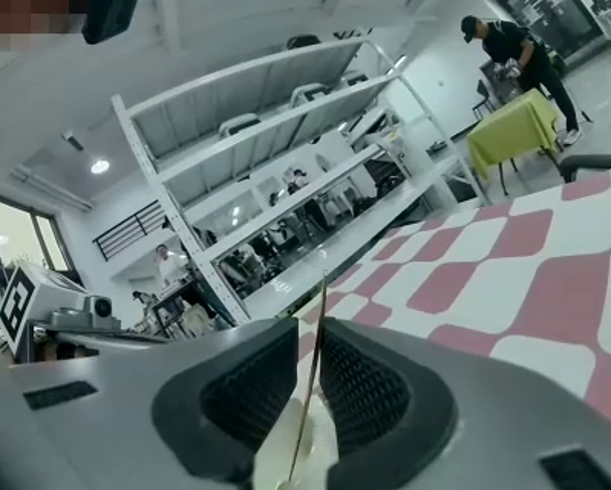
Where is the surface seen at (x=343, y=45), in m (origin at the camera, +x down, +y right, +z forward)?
(-1.509, 0.298, 1.381)

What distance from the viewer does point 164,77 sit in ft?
5.053

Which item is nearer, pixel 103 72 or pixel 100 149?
pixel 103 72

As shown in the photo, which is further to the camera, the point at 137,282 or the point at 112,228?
the point at 137,282

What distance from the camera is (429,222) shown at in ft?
1.417

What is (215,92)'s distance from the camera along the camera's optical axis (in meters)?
1.154

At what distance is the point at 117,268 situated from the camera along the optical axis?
6200 mm

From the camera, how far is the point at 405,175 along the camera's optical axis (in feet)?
7.073

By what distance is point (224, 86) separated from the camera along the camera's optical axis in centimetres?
115.6

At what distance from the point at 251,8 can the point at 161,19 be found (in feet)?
3.139

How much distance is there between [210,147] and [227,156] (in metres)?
0.237

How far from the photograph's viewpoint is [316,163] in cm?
508.4

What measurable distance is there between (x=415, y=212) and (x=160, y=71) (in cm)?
271.2

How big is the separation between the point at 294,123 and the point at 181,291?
211.4 centimetres

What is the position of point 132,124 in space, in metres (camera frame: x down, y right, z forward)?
(-0.574, -0.877, 0.914)

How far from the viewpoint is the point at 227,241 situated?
1017 millimetres

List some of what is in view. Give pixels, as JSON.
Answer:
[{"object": "thin spoon handle", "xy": [313, 368]}]

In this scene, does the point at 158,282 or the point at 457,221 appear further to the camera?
the point at 158,282
